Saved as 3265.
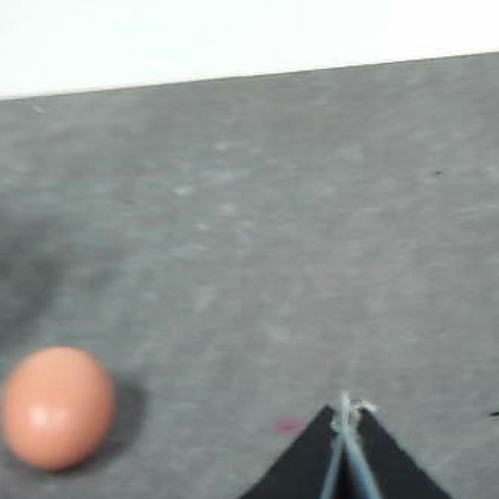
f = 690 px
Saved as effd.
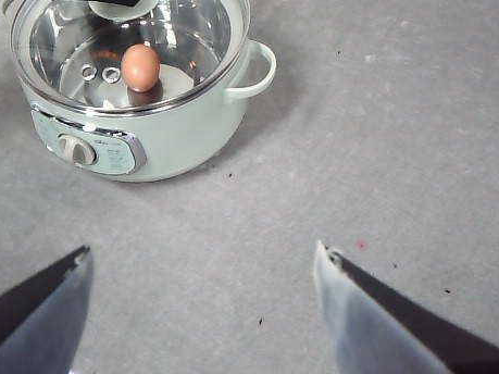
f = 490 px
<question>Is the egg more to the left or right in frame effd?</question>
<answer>left</answer>
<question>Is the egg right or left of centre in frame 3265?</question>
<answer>left</answer>
